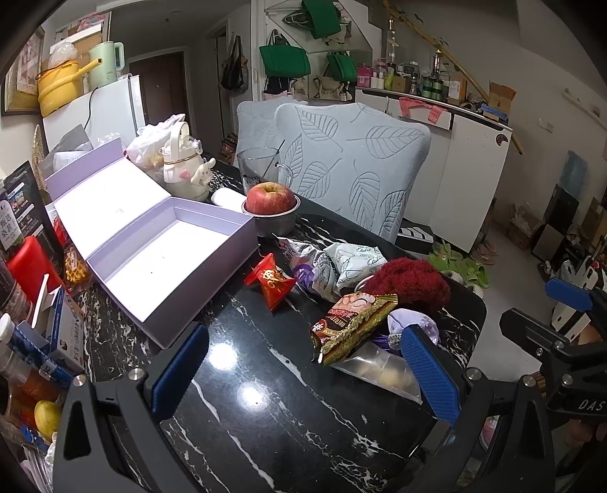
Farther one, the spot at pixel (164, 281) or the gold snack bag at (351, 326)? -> spot at pixel (164, 281)
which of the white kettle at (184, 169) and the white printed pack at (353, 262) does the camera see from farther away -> white kettle
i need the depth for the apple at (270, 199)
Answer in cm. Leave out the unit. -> 34.0
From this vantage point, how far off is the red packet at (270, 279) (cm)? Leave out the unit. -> 27.8
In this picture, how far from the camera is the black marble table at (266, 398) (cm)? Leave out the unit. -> 19.9
